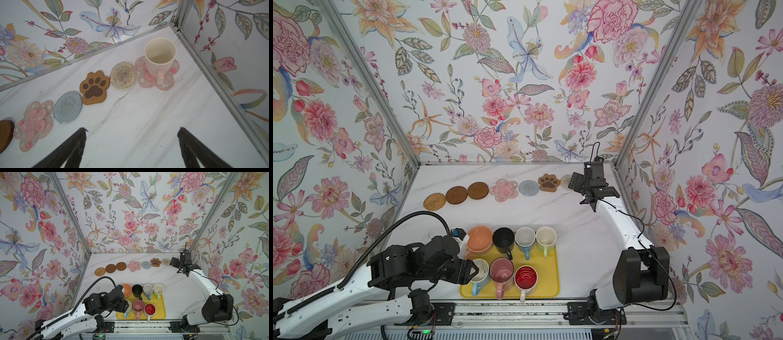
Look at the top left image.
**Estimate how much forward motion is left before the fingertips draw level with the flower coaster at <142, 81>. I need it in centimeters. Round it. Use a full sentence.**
The fingertips would draw even with the flower coaster at <142, 81> after a forward move of 23 cm.

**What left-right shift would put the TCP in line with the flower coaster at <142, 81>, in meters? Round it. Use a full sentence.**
The left-right offset of the flower coaster at <142, 81> with respect to the end effector is 0.04 m to the right.

